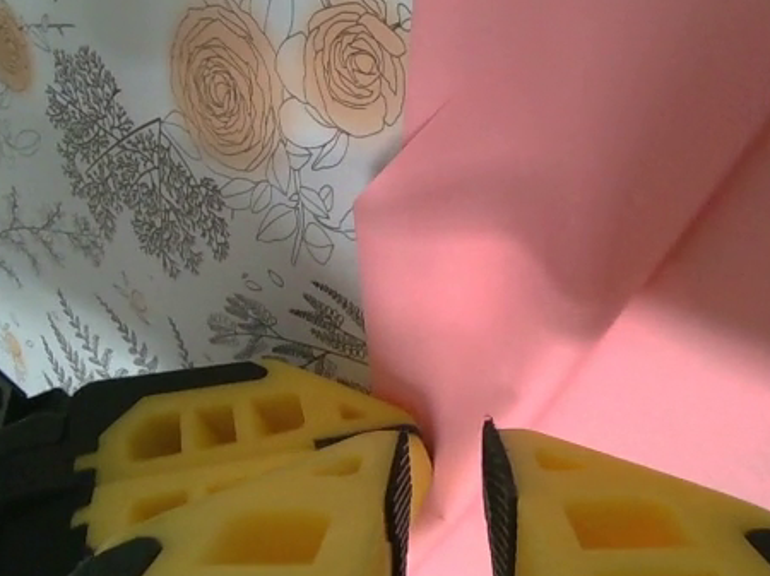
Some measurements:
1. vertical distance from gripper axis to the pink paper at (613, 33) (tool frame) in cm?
Up by 5.4 cm.
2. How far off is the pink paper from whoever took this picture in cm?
Approximately 9.5 cm.
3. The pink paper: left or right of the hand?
Right.
